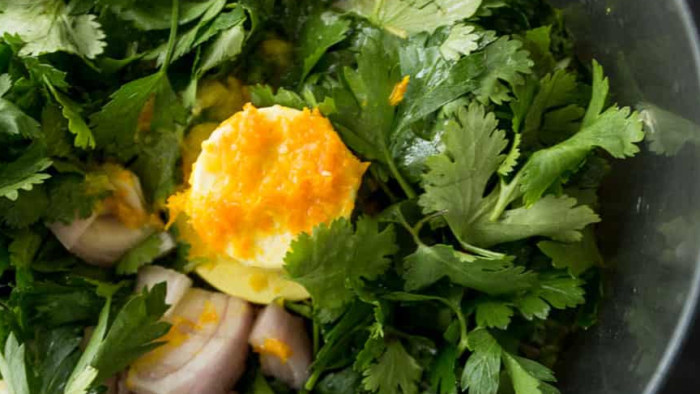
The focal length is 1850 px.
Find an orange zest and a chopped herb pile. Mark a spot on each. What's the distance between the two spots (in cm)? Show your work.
Orange zest: at (268, 180), depth: about 42.7 cm
Chopped herb pile: at (373, 280), depth: about 42.5 cm
Offset in the image plane: about 3.3 cm
Depth offset = 42.7 - 42.5 = 0.2 cm
Total distance = sqrt(offset in the image plane^2 + depth offset^2) = sqrt(3.3^2 + 0.2^2) = 3.3 cm
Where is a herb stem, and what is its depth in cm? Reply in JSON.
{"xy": [172, 30], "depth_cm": 43.9}
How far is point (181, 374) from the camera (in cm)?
43.8
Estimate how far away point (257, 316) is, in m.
0.449
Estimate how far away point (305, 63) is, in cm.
44.3
